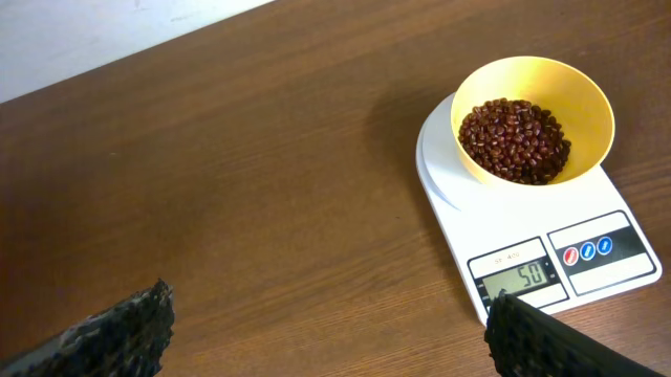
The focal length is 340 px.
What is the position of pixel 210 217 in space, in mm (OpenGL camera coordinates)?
(-142, -32, -384)

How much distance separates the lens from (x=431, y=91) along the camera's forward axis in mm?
392

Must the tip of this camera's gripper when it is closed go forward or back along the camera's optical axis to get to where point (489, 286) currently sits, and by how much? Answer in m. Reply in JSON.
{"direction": "forward", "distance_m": 0.197}

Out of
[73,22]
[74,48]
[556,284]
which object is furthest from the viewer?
[74,48]

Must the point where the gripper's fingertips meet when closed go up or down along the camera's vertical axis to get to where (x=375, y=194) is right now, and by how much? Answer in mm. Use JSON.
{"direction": "up", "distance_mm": 28}

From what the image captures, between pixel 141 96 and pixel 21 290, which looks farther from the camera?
pixel 141 96

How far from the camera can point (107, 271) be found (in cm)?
38.2

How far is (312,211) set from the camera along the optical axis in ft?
1.198

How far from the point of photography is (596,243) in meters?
0.288

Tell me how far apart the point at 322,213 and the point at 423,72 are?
0.676ft

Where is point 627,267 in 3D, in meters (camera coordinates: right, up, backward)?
(0.243, -0.065, -0.281)

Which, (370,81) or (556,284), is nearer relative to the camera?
(556,284)

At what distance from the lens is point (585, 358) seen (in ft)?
0.207

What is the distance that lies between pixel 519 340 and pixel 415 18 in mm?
438

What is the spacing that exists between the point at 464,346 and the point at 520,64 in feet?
0.817

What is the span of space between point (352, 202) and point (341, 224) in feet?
0.087

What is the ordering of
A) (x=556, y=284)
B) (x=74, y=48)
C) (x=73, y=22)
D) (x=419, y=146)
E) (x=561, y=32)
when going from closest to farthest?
1. (x=556, y=284)
2. (x=419, y=146)
3. (x=561, y=32)
4. (x=73, y=22)
5. (x=74, y=48)

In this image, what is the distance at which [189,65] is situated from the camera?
1.553 feet

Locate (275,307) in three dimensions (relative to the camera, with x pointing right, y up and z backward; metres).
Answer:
(-0.060, -0.117, -0.336)

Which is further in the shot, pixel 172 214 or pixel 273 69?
pixel 273 69

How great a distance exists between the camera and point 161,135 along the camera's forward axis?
1.436ft

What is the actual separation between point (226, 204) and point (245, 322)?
12.9 centimetres

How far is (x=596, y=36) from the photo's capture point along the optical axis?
38.0cm

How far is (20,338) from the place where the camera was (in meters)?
0.371

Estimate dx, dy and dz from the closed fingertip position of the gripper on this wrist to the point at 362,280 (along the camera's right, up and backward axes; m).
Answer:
(0.026, -0.055, -0.236)

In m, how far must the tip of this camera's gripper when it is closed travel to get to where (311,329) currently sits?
0.249
